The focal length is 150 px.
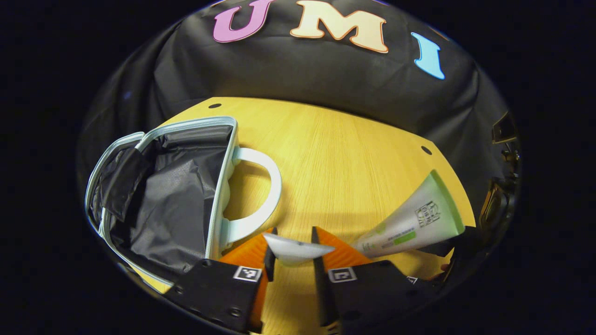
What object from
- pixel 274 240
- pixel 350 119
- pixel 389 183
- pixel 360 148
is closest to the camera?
pixel 274 240

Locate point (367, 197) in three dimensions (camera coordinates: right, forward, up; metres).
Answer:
(0.121, 0.238, -0.054)

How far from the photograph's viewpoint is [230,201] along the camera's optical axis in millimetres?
205

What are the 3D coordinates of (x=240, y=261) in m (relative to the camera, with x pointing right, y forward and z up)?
(-0.038, 0.077, -0.070)

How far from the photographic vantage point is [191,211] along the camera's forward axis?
0.166 metres

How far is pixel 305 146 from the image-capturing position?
0.327m

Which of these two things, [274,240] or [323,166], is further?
[323,166]

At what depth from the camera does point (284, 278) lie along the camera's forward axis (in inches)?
5.33

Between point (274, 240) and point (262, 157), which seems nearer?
point (274, 240)

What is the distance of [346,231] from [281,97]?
56.7cm

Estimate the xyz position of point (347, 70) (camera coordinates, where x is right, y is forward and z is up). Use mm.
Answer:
(170, 381, 388)

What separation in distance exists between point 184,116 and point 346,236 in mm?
662

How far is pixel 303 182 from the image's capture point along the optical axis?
0.824 feet

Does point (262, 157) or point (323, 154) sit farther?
point (323, 154)

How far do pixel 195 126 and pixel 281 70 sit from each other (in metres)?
0.398

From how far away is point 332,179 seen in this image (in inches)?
10.32

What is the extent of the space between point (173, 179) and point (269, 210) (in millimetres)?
193

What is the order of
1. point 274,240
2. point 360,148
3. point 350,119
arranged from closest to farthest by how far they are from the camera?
point 274,240, point 360,148, point 350,119

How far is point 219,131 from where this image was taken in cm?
24.9

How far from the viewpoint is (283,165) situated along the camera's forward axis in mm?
276

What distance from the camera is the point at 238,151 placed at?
21.7 cm

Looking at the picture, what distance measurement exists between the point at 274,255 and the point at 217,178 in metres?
0.169

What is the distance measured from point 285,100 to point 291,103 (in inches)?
1.75
